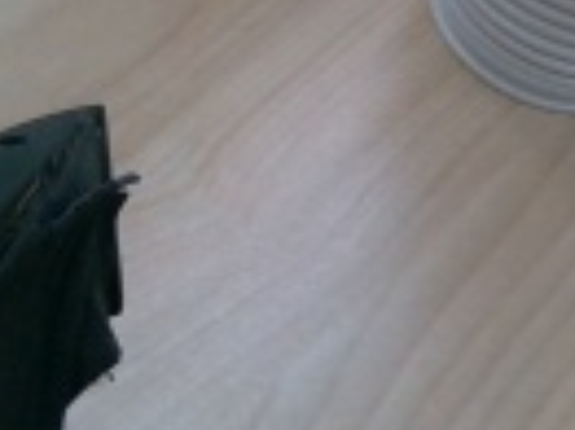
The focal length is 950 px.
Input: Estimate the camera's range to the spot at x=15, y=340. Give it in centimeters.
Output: Around 7.9 centimeters
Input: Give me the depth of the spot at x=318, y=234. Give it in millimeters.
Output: Around 216 millimeters
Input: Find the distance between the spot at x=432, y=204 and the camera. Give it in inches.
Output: Around 8.7 inches
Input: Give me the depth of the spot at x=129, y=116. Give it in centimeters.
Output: Around 22.9 centimeters
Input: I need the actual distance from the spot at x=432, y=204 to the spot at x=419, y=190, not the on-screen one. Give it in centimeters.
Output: Around 0.4 centimeters
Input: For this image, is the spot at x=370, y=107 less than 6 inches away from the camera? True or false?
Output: False
